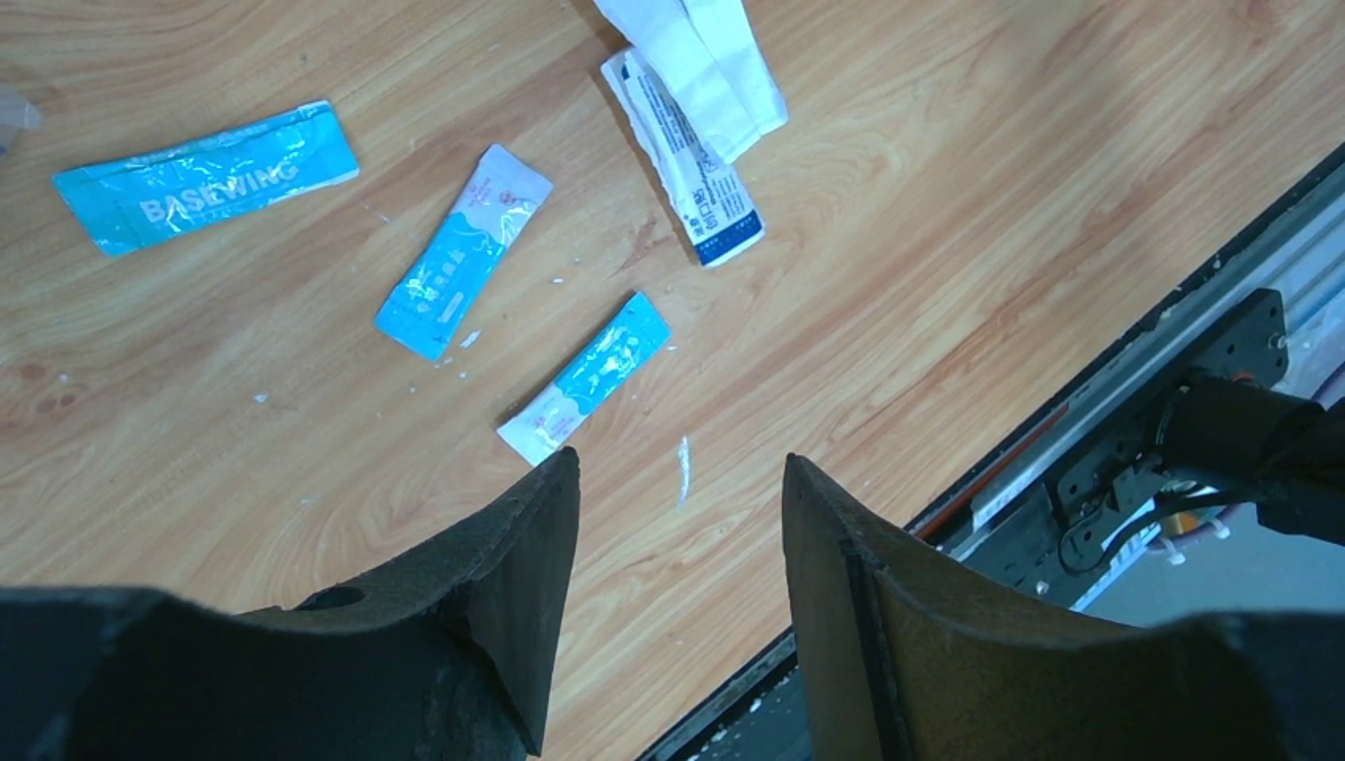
How wide is the blue pack at pixel x=141, y=198 from the gripper's point of view?
About 0.9 inches.
